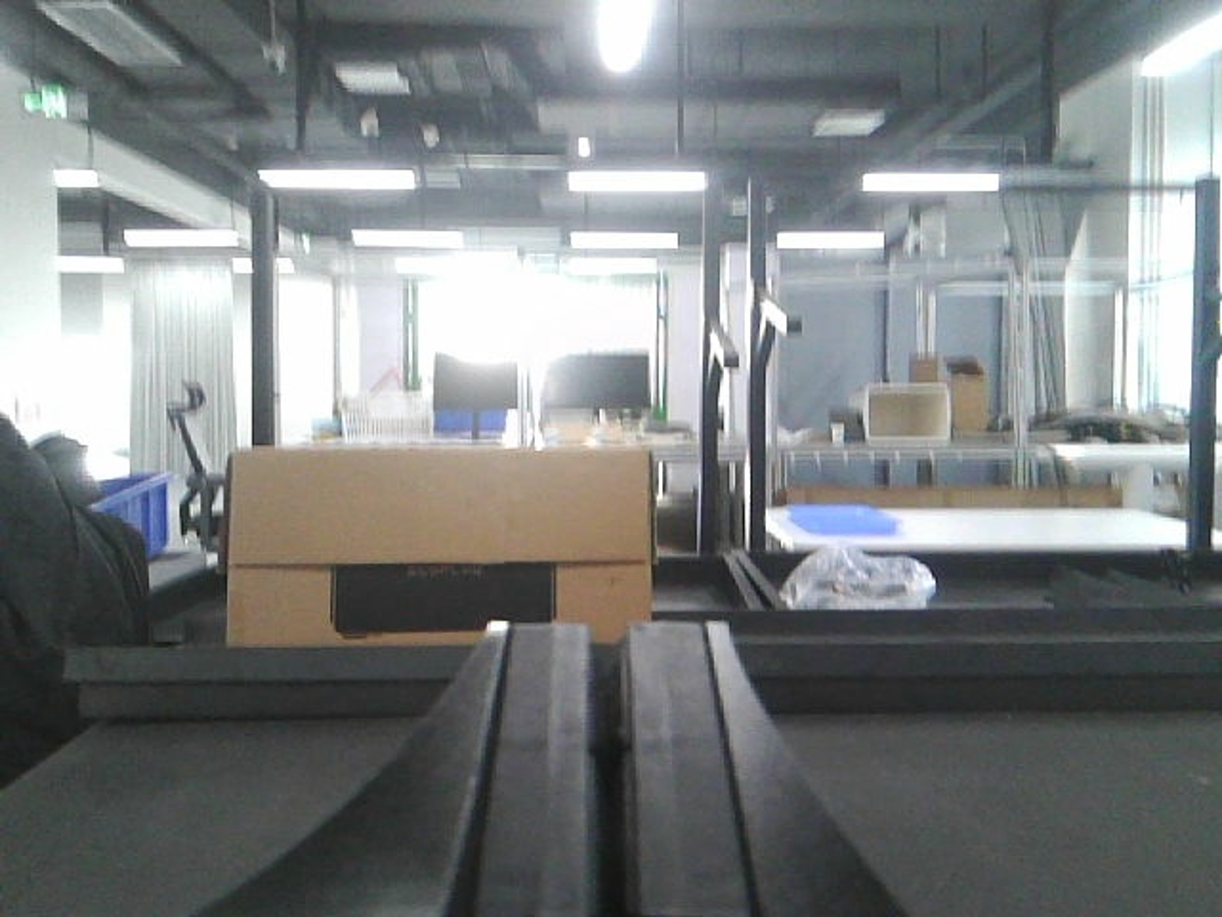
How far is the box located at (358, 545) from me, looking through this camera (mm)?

1037

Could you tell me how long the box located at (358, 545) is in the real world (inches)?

18.0

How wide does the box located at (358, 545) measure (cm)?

21.5

